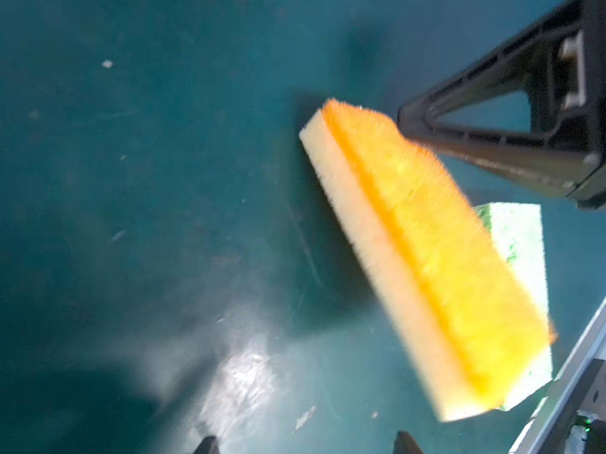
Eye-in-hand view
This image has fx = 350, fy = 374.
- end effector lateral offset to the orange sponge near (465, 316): right: 2.2 in
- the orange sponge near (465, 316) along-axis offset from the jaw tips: 1.5 in
